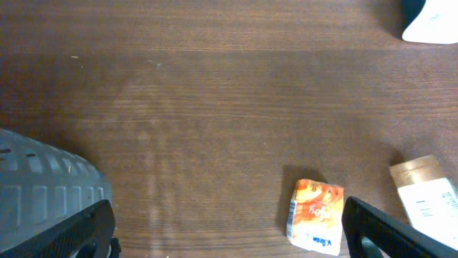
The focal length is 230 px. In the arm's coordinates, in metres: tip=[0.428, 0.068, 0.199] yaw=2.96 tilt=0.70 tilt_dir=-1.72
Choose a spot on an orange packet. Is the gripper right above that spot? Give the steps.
Orange packet: at (313, 228)
Where the gripper would land: (233, 195)
Gap right in the image: about 0.093 m
Gap up in the image: about -0.034 m
Image right, in the arm's axes = (cos(yaw), sin(yaw)) = (cos(2.96), sin(2.96)) = (-0.984, 0.181)
Image up, in the arm's axes = (-sin(yaw), cos(yaw)) = (-0.181, -0.984)
Move = gap right * image right + gap up * image up = 0.093 * (-0.984, 0.181) + (-0.034) * (-0.181, -0.984) = (-0.085, 0.050) m
Target = tip + move = (0.428, 0.068) + (-0.085, 0.050) = (0.343, 0.118) m
Distance to move = sqrt((-0.085)^2 + 0.050^2) = 0.099 m
Lined up (within 0.02 m)? 0.099 >= 0.02, so no
